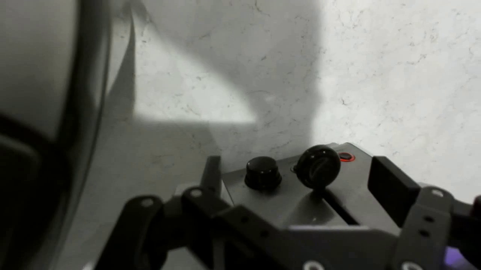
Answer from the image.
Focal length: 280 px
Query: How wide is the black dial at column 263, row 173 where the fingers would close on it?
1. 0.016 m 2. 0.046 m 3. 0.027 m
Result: 3
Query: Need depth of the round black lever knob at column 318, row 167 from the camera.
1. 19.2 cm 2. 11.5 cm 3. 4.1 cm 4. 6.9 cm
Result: 1
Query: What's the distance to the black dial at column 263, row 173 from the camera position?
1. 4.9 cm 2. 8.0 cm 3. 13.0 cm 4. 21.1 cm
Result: 4
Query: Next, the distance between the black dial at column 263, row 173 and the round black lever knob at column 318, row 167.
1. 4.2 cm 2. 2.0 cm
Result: 1
